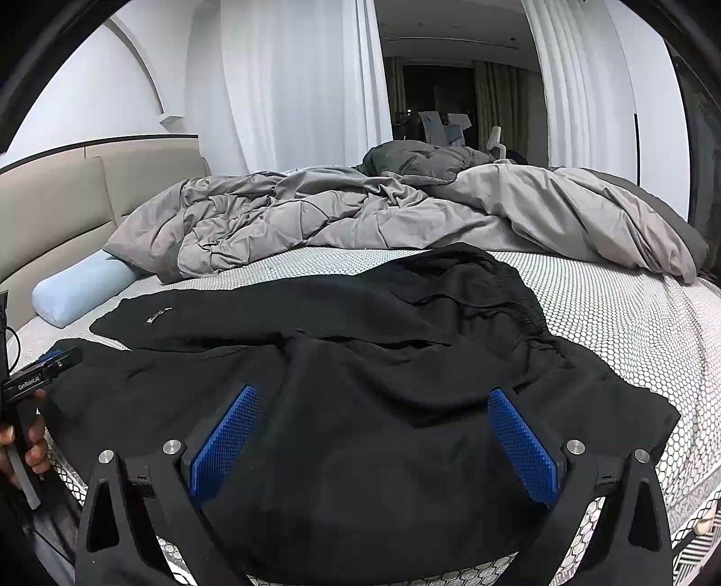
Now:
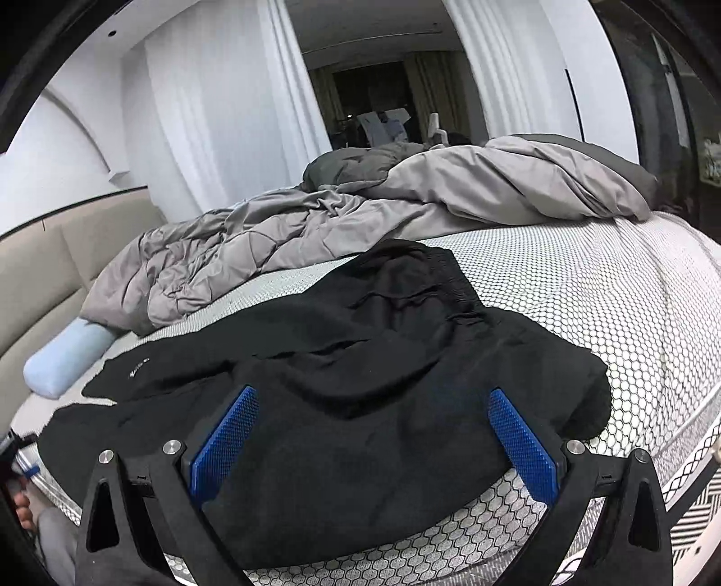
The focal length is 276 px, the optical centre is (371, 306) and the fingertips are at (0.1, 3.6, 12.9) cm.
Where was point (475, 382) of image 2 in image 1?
[567, 412]
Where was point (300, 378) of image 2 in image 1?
[369, 371]
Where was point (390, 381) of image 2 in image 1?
[477, 395]
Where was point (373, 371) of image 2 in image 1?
[456, 380]
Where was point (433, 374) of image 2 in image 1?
[525, 396]
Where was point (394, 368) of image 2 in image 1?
[479, 381]
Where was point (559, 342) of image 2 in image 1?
[626, 385]
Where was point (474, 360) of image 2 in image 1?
[565, 389]
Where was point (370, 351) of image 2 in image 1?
[448, 357]
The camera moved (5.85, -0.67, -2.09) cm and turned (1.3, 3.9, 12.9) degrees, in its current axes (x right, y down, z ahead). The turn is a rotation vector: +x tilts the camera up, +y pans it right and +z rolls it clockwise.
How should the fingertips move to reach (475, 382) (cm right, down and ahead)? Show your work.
In image 1: (567, 412)
Lens distortion: too large to triangulate
Depth by eye ≈ 14.9 cm
Right of the camera ≈ 6.1 cm
Down from the camera ≈ 4.4 cm
Offset = (right, down, depth) - fingertips = (6.1, 4.4, 14.9) - (0.1, 3.6, 12.9) = (6.0, 0.8, 2.0) cm
If I closed now, would that point be between the fingertips? no
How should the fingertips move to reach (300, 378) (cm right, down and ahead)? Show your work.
In image 1: (369, 371)
Lens distortion: small
Without the rotation = (369, 371) rotated by (-1.3, -3.9, -12.9) degrees = (366, 379)
Disparity in x = 366 - 300 = 66 px
Pixels from centre = 366 - 371 = -5 px
Depth = (focal length × move right - pixels from centre × move ahead) / disparity = (276 × 5.85 - (-5) × (-2.09)) / 66 = (1614.6 - 10.45) / 66 = 1604.15 / 66 = 24.3 cm
Right of the camera ≈ -6.5 cm
Down from the camera ≈ 6.6 cm
Offset = (right, down, depth) - fingertips = (-6.5, 6.6, 24.3) - (0.1, 3.6, 12.9) = (-6.6, 3.0, 11.4) cm
If I closed now, would that point be between the fingertips? no
